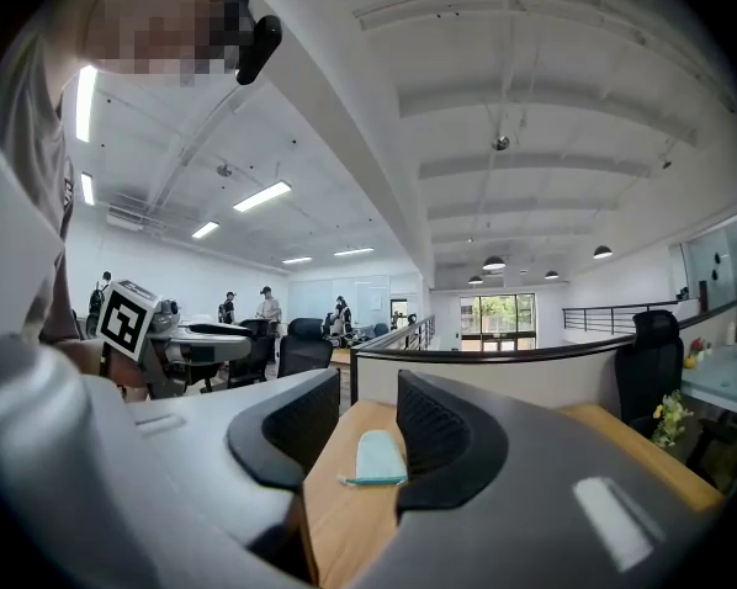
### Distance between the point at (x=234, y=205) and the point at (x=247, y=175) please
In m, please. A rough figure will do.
0.77 metres

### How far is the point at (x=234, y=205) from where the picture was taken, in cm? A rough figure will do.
245 centimetres

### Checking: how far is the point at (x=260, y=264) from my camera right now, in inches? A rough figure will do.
227 inches

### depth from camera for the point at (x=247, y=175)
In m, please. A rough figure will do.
2.68 metres

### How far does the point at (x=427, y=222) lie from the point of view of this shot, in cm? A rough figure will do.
467 centimetres

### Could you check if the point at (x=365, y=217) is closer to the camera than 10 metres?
yes

